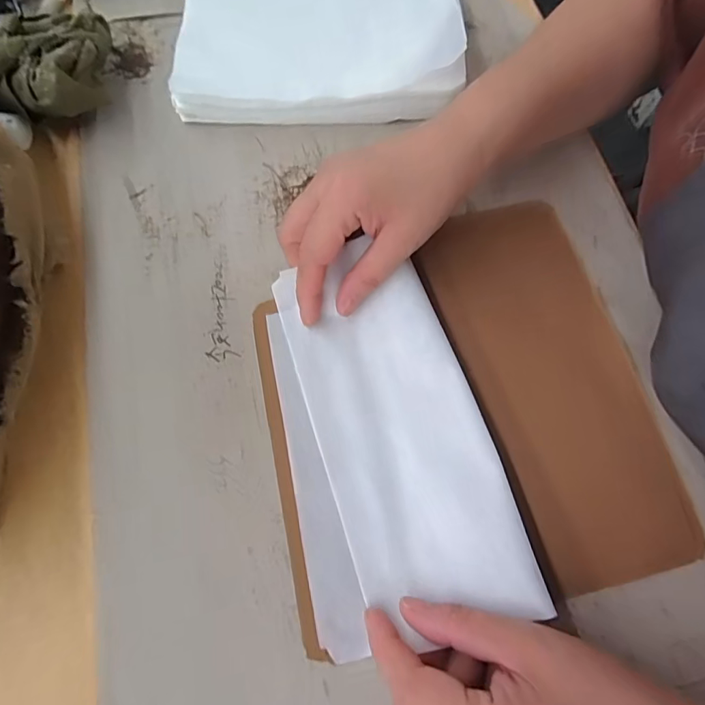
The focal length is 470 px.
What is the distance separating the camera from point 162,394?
27.8 centimetres

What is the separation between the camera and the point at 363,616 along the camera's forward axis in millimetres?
243

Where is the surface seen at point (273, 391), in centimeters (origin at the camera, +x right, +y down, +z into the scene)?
(-4.8, 2.4, 28.5)

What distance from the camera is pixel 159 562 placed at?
0.838 ft

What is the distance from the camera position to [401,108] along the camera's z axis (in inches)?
13.56

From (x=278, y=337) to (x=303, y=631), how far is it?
6.45 inches

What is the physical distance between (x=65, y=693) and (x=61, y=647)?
0.021 m

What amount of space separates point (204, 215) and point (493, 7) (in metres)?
0.304

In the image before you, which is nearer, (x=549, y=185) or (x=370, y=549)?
(x=370, y=549)

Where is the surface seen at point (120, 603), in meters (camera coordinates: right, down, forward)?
(-0.123, 0.133, 0.249)

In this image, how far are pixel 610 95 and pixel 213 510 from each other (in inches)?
14.75

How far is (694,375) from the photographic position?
224mm

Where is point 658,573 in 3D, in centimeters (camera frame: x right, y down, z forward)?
(16.5, 11.9, 25.3)

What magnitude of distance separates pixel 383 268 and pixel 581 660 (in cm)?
21.0

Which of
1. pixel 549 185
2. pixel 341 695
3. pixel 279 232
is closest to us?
pixel 341 695

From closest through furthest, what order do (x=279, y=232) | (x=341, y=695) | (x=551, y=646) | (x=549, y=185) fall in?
(x=551, y=646), (x=341, y=695), (x=279, y=232), (x=549, y=185)

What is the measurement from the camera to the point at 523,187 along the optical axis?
0.332 m

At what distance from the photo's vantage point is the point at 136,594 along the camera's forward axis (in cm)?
25.1

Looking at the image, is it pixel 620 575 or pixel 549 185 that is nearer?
pixel 620 575

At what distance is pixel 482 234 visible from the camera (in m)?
0.321

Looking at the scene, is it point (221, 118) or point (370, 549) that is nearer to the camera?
point (370, 549)

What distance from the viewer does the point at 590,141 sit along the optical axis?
0.347 m

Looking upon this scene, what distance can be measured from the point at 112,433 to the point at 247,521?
0.306 feet
